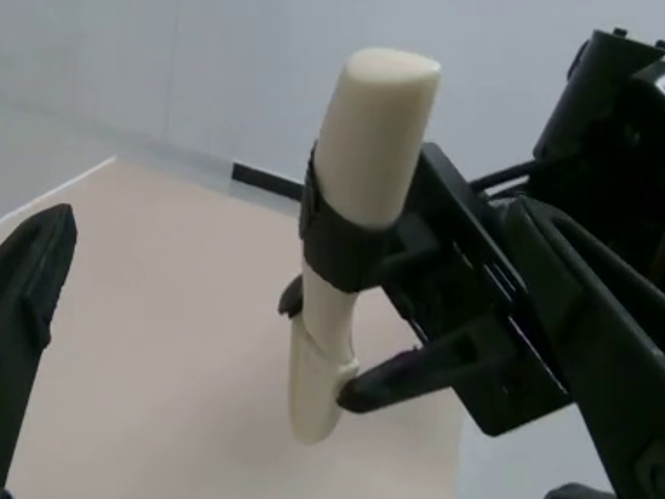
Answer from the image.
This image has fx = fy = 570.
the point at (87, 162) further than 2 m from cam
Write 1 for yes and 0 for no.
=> 0
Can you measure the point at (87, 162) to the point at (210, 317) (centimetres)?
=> 36.8
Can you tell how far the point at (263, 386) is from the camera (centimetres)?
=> 55.9
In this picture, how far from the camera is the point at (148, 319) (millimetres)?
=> 597
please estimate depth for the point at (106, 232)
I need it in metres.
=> 0.716
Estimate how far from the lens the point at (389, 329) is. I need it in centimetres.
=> 69.5
